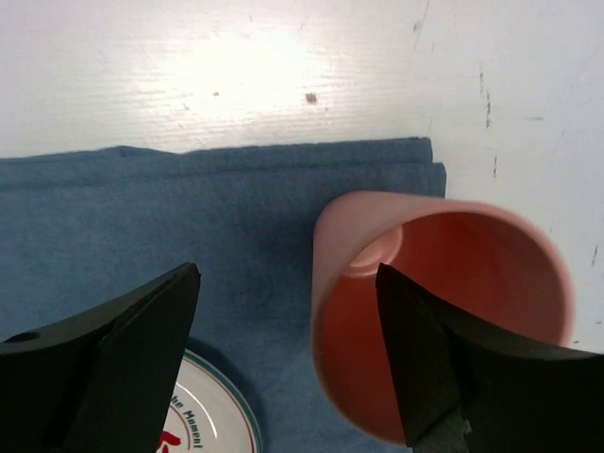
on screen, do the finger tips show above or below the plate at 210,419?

above

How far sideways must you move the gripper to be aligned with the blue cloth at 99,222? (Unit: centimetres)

left 11.6 cm

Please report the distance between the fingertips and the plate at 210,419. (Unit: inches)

6.7 in

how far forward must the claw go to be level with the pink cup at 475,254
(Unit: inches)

0.5 in

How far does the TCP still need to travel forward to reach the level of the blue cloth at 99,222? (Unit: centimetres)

6.2 cm

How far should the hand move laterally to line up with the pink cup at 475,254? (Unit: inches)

right 3.2 in

